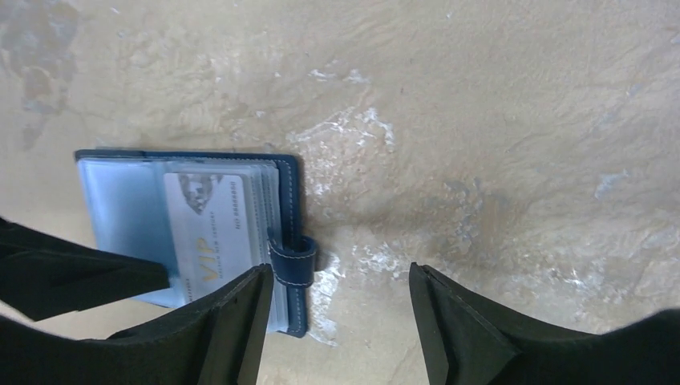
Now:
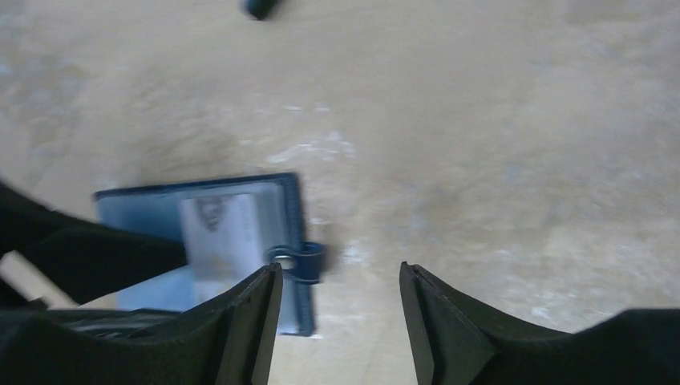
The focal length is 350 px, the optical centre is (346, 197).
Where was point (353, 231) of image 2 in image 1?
[384, 233]
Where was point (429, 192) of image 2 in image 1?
[487, 197]
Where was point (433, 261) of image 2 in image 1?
[478, 282]
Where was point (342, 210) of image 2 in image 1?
[373, 207]
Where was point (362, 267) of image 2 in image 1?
[392, 276]
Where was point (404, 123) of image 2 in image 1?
[465, 104]
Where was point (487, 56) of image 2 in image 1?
[598, 18]
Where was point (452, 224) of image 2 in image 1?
[513, 240]
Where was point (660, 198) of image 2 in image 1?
out of view
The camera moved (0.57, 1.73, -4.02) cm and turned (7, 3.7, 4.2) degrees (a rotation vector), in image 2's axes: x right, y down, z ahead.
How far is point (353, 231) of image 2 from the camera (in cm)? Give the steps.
In image 1: (384, 233)
Lens distortion: small
With the camera's turn undone = (384, 233) rotated by (-7, -3.7, -4.2) degrees = (366, 275)
Parallax in y = 275 − 231 = 44 px
Pixels from centre = 275 − 197 = 78 px
Depth = (focal length × move down − pixels from centre × move ahead) ÷ parallax = (350 × 1.73 − 78 × (-4.02)) ÷ 44 = (605.5 − (-313.56)) ÷ 44 = 919.06 ÷ 44 = 20.9 cm
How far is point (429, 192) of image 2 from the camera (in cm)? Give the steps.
In image 1: (487, 197)
Lens distortion: small
With the camera's turn undone = (487, 197) rotated by (-7, -3.7, -4.2) degrees = (463, 230)
Parallax in y = 230 − 192 = 38 px
Pixels from centre = 230 − 197 = 33 px
Depth = (focal length × move down − pixels from centre × move ahead) ÷ parallax = (350 × 1.73 − 33 × (-4.02)) ÷ 38 = (605.5 − (-132.66)) ÷ 38 = 738.16 ÷ 38 = 19.4 cm
